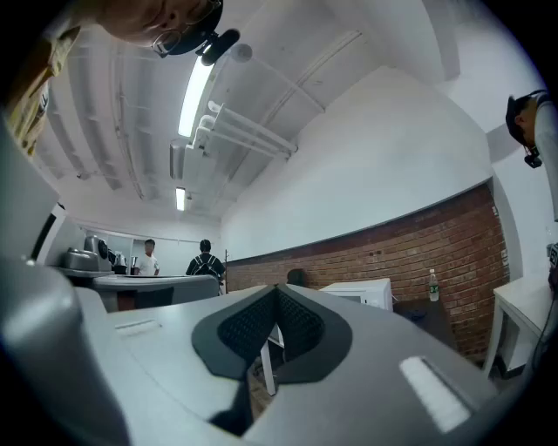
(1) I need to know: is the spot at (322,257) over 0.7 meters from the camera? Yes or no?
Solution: Yes
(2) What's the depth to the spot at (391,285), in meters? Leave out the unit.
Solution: 0.834
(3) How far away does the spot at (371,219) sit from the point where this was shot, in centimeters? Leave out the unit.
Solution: 96.3
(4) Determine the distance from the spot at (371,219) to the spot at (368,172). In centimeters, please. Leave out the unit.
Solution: 43.9
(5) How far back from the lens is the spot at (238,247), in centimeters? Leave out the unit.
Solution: 309.4
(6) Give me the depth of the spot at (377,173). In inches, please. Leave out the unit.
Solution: 37.5
